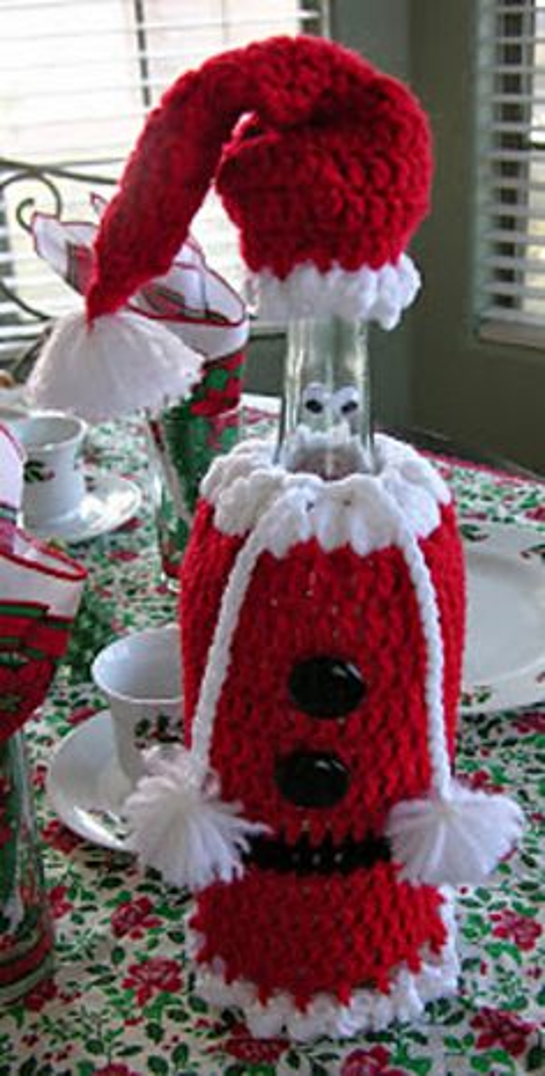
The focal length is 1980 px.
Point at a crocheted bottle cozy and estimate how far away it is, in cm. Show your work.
Pixel: (324, 740)
Edge pixels: (319, 1030), (324, 486)
Size in pixels = sqrt((324 - 319)**2 + (1030 - 486)**2) = 544 px
True size ~ 19.9 cm
Depth = focal length * true size / size in pixels = 1980 * 19.9 / 544 = 72.4 cm
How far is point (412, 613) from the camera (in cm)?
70.7
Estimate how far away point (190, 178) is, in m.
0.670
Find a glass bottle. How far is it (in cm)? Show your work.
Pixel: (326, 398)
Edge pixels: (326, 479), (329, 317)
Size in pixels = sqrt((329 - 326)**2 + (479 - 317)**2) = 162 px
True size ~ 6.0 cm
Depth = focal length * true size / size in pixels = 1980 * 6.0 / 162 = 73.3 cm
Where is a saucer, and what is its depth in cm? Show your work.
Pixel: (91, 783)
Edge pixels: (84, 723), (98, 843)
Size in pixels = sqrt((98 - 84)**2 + (843 - 723)**2) = 121 px
True size ~ 5.6 cm
Depth = focal length * true size / size in pixels = 1980 * 5.6 / 121 = 91.6 cm
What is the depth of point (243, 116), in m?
0.678
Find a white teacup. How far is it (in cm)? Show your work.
Pixel: (142, 693)
Edge pixels: (132, 783), (144, 631)
Size in pixels = sqrt((144 - 132)**2 + (783 - 631)**2) = 152 px
True size ~ 6.9 cm
Depth = focal length * true size / size in pixels = 1980 * 6.9 / 152 = 89.9 cm
